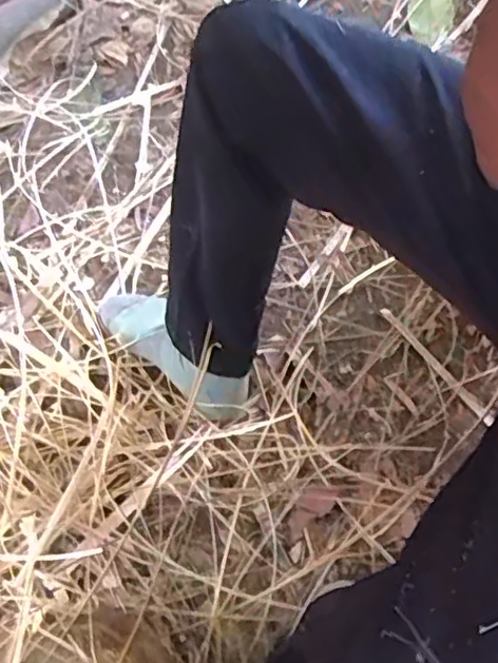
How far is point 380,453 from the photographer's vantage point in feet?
2.813

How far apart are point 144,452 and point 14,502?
166 mm

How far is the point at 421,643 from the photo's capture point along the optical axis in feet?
1.115

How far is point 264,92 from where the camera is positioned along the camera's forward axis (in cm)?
53.7

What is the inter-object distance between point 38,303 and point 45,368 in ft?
0.367

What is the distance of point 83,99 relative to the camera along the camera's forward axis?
3.572 ft

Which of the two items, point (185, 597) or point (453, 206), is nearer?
point (453, 206)

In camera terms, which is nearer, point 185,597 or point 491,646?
point 491,646

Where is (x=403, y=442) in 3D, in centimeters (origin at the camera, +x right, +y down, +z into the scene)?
(20.1, 14.5, 86.9)

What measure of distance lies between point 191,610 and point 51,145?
74.7cm

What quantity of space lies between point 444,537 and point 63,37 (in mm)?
1092

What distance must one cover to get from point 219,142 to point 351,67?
0.399 ft

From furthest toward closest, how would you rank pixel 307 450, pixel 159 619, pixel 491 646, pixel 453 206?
1. pixel 307 450
2. pixel 159 619
3. pixel 453 206
4. pixel 491 646

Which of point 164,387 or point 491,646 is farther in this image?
point 164,387

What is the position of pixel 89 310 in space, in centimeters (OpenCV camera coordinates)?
(-23.1, -3.0, 92.1)

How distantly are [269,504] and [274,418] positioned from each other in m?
0.110

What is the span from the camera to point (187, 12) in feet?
3.886

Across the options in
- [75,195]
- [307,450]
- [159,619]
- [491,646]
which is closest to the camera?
[491,646]

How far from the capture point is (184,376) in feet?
2.723

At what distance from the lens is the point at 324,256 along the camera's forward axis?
970 millimetres

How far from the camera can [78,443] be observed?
82.4 cm

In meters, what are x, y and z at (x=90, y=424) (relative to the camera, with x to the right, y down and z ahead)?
(-0.207, 0.121, 0.830)

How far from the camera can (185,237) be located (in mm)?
735
